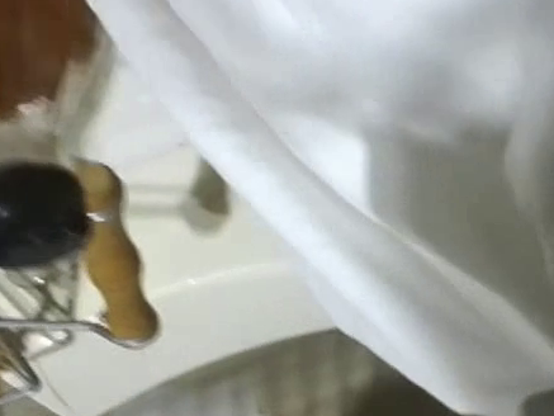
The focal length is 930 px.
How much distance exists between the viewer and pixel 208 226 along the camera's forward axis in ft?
1.69

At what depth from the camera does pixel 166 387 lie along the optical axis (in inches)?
32.56

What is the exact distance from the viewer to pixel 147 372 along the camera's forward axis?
590 mm

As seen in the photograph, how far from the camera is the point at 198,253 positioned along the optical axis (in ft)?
1.70

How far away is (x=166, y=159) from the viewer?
51.1 cm

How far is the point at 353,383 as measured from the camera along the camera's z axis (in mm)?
790

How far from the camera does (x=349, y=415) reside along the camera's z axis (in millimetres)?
780
